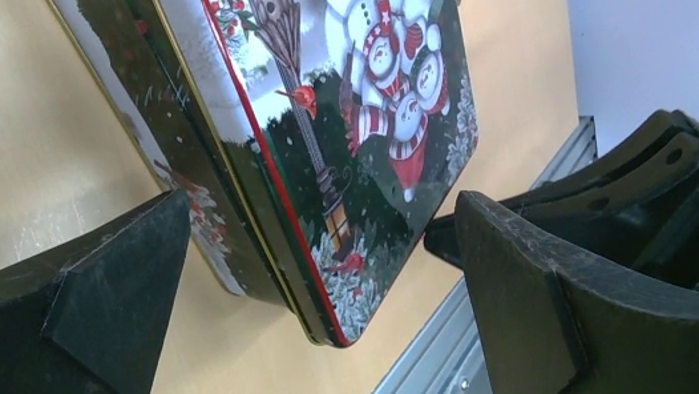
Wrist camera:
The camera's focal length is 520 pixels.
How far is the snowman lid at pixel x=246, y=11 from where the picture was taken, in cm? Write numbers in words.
fifteen centimetres
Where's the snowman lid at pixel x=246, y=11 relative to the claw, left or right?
left
